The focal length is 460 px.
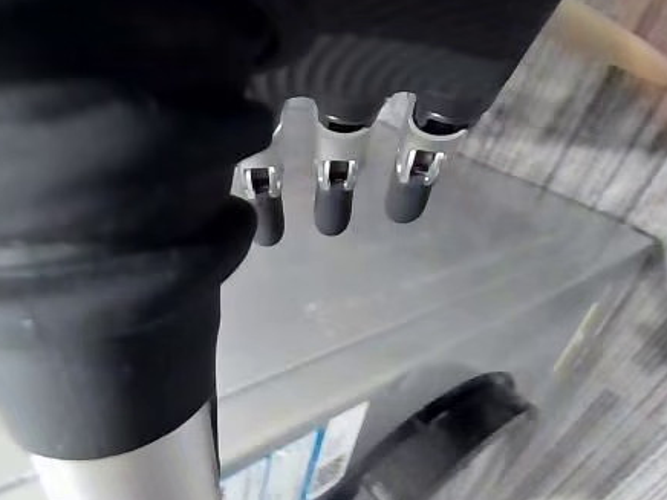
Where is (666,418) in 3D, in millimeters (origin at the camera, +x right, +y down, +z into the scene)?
(426, 218, 623)

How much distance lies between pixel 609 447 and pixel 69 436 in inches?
31.40

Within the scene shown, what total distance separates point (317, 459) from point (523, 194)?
471 millimetres

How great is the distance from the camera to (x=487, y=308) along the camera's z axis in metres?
0.35

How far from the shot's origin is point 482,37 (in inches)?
3.41

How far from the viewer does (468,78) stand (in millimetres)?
99

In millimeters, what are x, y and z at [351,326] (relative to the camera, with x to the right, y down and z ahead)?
(10, 47, 285)

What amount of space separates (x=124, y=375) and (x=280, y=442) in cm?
17.1

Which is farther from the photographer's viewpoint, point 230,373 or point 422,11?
point 230,373

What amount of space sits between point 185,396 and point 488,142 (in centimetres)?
69.7

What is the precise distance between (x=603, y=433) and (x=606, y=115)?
0.44 m

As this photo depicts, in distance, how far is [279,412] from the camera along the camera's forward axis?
22.0 cm

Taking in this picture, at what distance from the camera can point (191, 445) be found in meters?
0.07

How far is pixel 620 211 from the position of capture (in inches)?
23.75

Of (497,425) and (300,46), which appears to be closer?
(300,46)

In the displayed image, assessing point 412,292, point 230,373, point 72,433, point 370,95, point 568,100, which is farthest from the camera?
point 568,100

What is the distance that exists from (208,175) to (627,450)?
0.79 metres

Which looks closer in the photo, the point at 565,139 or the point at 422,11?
the point at 422,11

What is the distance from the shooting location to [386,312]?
308 mm

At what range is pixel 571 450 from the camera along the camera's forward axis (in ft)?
2.38

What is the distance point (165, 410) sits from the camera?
2.50 inches

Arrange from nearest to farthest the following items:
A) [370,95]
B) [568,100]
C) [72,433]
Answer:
1. [72,433]
2. [370,95]
3. [568,100]

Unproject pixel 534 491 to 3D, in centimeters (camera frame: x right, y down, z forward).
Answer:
(33.3, 40.5, 78.8)
